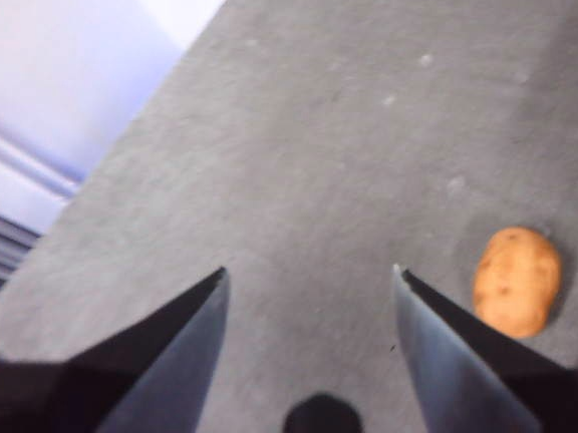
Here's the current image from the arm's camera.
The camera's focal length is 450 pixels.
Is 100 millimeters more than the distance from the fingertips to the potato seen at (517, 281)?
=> Nope
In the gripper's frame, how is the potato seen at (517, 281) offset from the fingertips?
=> Right by 155 millimeters; down by 119 millimeters; forward by 185 millimeters
